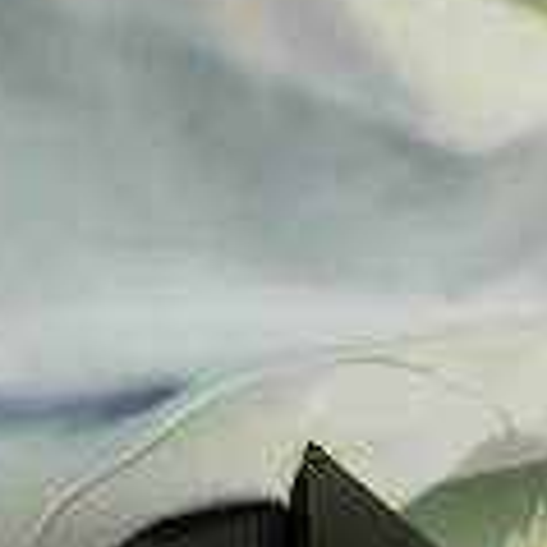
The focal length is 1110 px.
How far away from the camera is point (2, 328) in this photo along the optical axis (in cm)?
26.3

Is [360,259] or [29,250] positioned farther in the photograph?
[360,259]

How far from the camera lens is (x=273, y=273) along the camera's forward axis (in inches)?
12.81

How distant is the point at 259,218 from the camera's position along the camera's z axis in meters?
0.315

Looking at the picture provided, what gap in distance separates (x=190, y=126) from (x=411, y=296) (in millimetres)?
124

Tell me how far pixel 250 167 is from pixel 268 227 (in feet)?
0.068

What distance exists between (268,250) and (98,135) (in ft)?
0.235

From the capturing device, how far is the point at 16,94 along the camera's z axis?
248 mm

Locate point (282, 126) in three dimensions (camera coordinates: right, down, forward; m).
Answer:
(0.003, -0.041, 0.308)

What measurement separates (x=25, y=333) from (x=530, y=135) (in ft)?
0.685

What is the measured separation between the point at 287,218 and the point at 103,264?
65mm

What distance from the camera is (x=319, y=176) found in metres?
0.326

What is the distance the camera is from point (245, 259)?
0.315 meters

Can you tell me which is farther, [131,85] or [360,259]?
[360,259]

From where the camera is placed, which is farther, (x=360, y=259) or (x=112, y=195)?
(x=360, y=259)

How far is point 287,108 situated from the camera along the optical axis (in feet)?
1.007

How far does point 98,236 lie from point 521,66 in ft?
0.571

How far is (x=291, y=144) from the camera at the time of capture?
12.34 inches

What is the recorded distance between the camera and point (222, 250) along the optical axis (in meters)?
0.308

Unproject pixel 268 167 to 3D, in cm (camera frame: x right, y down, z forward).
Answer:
(-0.1, -3.0, 31.1)

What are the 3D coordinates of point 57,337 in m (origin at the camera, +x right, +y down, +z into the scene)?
(-0.053, 0.016, 0.273)
